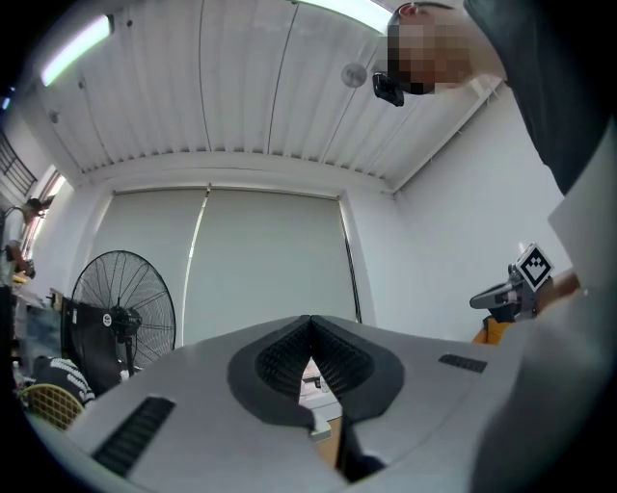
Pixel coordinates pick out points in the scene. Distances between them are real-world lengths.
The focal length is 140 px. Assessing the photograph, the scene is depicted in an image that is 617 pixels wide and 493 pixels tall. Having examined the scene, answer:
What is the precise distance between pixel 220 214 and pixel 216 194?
28.2 cm

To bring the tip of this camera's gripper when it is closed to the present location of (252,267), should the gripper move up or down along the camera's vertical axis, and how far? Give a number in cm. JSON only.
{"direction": "down", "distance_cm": 12.5}

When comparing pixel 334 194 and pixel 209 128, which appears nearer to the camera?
pixel 209 128

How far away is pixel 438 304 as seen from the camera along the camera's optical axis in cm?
139.4

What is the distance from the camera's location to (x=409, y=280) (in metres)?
1.495

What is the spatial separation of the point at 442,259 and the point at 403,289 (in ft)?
2.191

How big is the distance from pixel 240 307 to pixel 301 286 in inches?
22.62

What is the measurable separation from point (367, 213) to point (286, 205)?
97.7 cm

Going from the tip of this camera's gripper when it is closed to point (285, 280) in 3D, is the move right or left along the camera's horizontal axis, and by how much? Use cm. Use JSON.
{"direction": "left", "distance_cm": 21.1}

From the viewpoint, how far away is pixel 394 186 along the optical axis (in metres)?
1.903

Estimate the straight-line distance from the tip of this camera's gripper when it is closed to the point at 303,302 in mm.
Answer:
1276

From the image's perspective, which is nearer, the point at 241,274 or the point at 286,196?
the point at 241,274

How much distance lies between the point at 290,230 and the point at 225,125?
1.284m

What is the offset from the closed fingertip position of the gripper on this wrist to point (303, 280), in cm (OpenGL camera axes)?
(-5.1, -26.5, -126.4)

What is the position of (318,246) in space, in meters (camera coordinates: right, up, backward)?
(0.118, 0.007, -1.557)

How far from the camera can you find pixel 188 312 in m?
0.959

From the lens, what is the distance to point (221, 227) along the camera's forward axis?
51.38 inches

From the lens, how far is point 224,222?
4.360 feet

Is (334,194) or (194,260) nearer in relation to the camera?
(194,260)

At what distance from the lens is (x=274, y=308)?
1205mm

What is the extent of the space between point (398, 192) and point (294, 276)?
201.0cm

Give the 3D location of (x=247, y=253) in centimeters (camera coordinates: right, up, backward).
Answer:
(-56.3, -5.7, -130.1)

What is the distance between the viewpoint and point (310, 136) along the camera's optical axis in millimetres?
1328

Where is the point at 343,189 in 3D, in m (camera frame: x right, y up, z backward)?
(0.459, 0.747, -1.750)

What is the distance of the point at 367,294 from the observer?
1.351m
